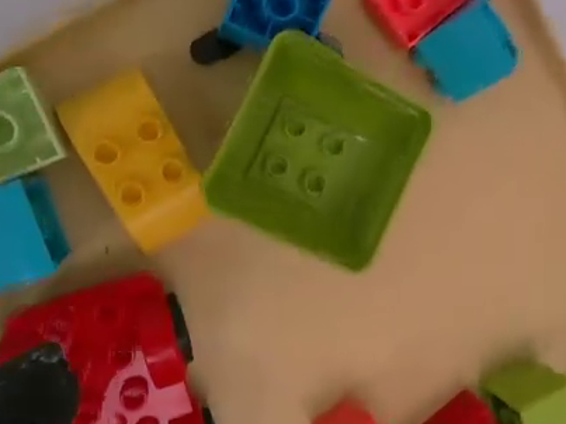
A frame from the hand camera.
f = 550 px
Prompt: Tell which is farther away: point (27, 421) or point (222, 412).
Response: point (222, 412)

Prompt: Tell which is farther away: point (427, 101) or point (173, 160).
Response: point (427, 101)

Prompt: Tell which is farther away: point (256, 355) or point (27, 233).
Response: point (256, 355)

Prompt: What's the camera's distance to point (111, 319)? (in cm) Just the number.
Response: 20.3

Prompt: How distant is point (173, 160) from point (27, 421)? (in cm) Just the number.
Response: 12.1

